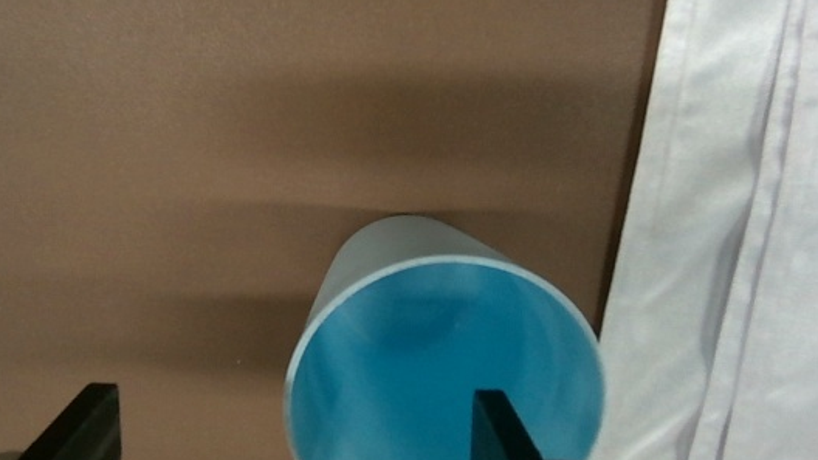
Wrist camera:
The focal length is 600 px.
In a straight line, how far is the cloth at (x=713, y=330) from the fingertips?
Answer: 16.4 cm.
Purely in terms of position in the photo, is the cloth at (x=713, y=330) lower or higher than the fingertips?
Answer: Higher.
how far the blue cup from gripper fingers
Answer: 7.6 cm.
